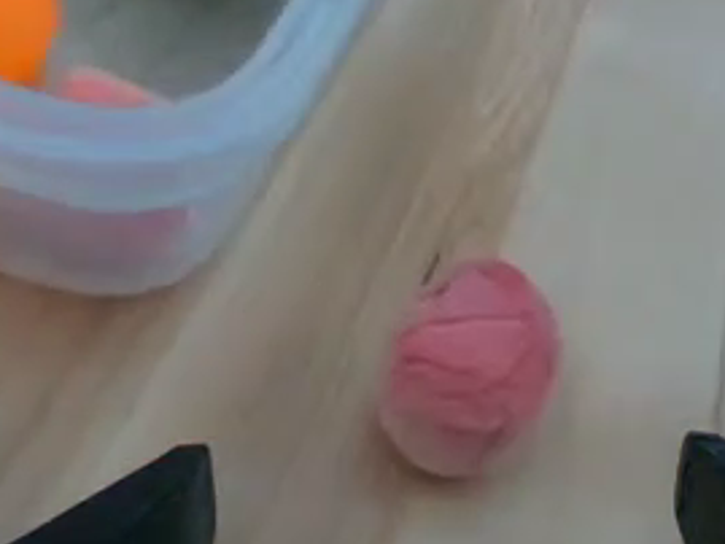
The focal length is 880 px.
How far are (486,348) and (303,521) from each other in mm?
36

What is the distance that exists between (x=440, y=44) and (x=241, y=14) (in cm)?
4.4

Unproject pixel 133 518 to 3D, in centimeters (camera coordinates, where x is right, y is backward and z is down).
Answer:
(-2.2, -8.1, 2.3)

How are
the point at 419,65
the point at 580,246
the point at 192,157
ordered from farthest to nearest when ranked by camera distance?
the point at 419,65, the point at 580,246, the point at 192,157

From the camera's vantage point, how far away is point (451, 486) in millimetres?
131

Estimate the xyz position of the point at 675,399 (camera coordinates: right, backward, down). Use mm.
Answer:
(53, -148, 22)

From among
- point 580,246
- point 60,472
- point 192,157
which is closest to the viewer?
point 192,157

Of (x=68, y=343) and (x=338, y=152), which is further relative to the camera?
(x=338, y=152)

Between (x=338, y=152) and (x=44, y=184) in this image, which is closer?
(x=44, y=184)

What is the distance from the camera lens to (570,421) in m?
0.14

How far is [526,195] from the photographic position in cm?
17.3

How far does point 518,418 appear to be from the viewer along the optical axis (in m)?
0.12

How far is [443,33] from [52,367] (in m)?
0.12

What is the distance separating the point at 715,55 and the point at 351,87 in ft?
0.31

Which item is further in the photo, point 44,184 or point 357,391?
point 357,391

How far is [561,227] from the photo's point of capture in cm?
16.9

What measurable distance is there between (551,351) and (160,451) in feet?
0.19

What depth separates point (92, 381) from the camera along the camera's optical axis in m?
0.13

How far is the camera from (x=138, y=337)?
13.8 cm

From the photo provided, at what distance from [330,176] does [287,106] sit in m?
0.07

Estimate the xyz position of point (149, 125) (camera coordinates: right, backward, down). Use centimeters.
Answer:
(-2.3, -9.4, -1.6)

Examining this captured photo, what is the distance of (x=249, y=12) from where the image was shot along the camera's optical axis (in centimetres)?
19.2

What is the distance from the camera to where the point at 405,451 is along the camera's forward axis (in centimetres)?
12.6
